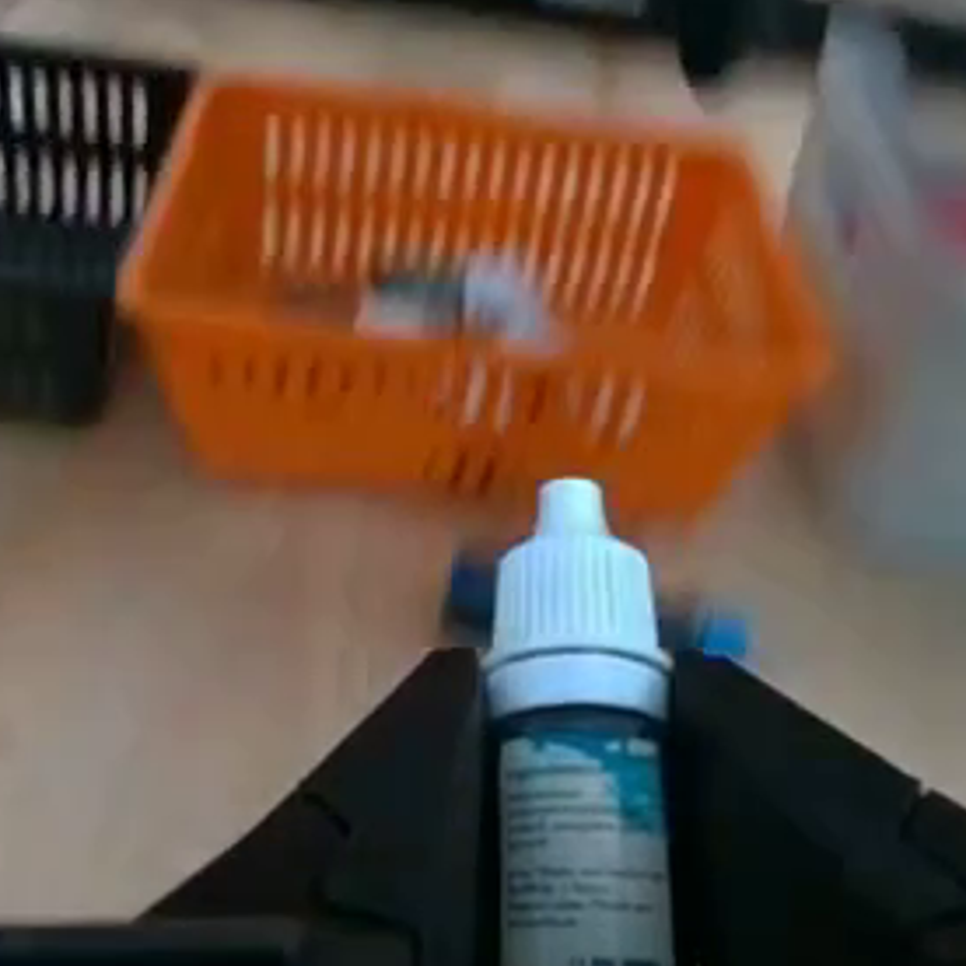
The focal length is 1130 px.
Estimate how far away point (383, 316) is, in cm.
30.1
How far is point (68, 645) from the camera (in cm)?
22.9
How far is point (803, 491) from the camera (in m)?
0.29
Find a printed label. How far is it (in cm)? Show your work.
Position in the image: (579, 778)
Edges: (503, 862), (668, 859)
Apparent span = √((668 - 503)² + (862 - 859)²) = 165 px
Real span ≈ 1.3 cm
Depth = focal length · real span / apparent span = 1130 · 1.3 / 165 = 8.9 cm
